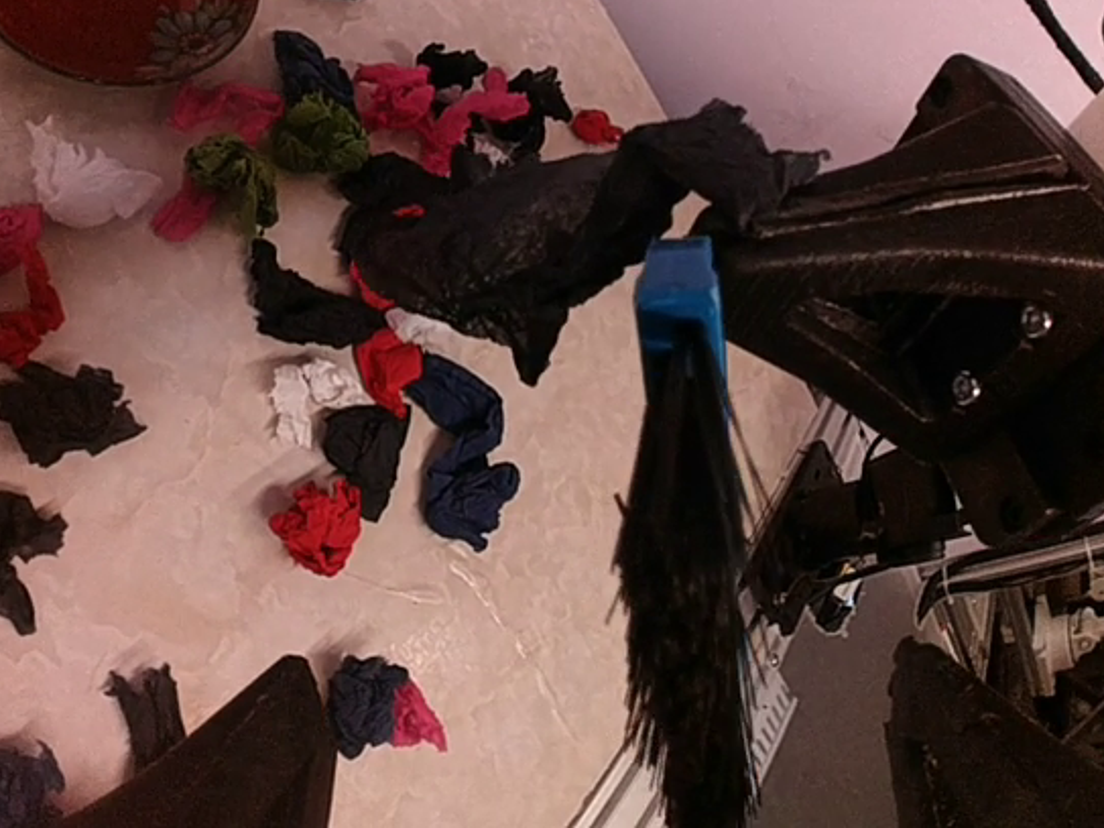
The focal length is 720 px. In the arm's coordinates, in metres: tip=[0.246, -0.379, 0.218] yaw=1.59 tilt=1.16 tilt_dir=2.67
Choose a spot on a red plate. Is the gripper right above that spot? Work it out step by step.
Red plate: pixel (106, 19)
Going straight down, the gripper lands at: (608, 696)
Gap right in the picture ≈ -0.120 m
Gap up in the picture ≈ 0.256 m
Picture right, in the arm's axes = (cos(yaw), sin(yaw)) = (cos(1.59), sin(1.59)) = (-0.019, 1.000)
Picture up, in the arm's axes = (-sin(yaw), cos(yaw)) = (-1.000, -0.019)
Move = gap right · picture right + gap up · picture up = -0.120 · (-0.019, 1.000) + 0.256 · (-1.000, -0.019) = (-0.254, -0.125) m
Goal = tip + move = (0.246, -0.379) + (-0.254, -0.125) = (-0.008, -0.504) m
Distance to move = √((-0.254)² + (-0.125)²) = 0.283 m
Lined up (within 0.02 m)? 0.283 ≥ 0.02, so no
